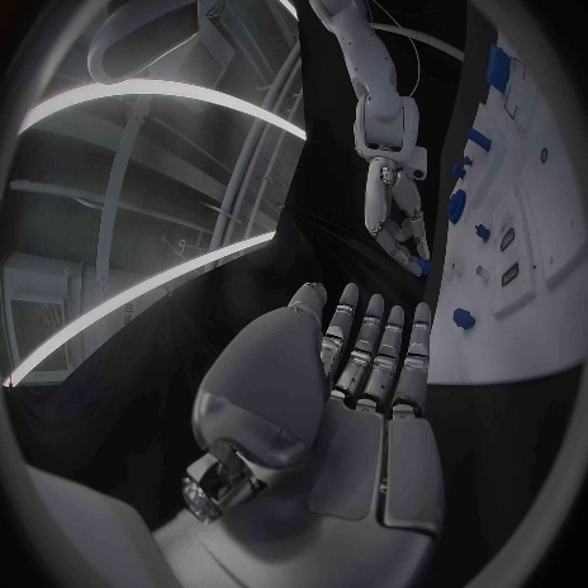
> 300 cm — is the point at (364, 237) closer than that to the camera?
Yes.
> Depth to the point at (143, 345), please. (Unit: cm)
58.9 cm.
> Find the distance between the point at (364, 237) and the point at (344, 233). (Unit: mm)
186 mm.
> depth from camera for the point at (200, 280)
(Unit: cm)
95.5 cm.
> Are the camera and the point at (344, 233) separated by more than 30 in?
Yes.
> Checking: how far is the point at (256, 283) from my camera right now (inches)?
40.7 in.
